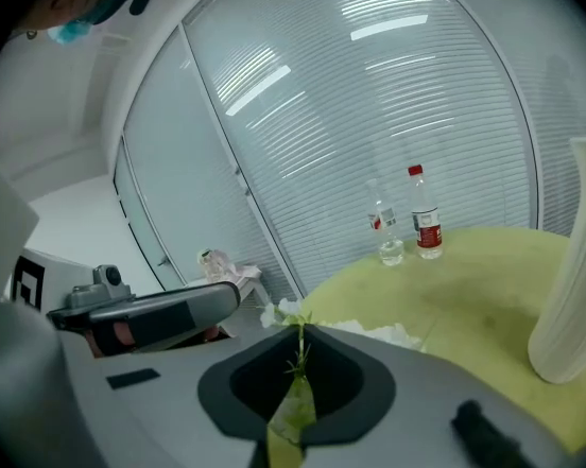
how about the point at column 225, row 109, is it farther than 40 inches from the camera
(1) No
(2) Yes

(1) No

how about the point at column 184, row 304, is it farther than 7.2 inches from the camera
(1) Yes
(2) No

(2) No

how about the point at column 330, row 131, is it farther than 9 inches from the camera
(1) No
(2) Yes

(2) Yes

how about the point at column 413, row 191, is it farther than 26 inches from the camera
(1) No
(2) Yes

(1) No

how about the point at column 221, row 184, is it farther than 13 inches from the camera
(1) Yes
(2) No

(1) Yes

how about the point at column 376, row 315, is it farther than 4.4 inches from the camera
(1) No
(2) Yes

(2) Yes

